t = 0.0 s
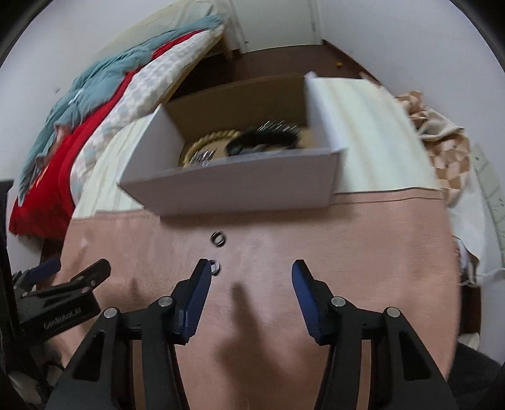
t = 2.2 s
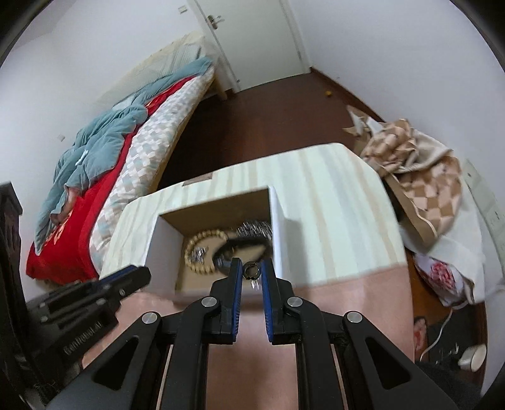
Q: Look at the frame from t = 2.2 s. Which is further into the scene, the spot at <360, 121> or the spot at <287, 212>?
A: spot at <360, 121>
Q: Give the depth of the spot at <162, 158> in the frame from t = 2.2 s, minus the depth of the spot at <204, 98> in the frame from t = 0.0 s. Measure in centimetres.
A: 45.6
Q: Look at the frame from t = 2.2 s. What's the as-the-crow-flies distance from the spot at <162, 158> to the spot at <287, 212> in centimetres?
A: 56.4
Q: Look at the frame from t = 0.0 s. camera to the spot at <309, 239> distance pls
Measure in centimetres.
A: 15.2
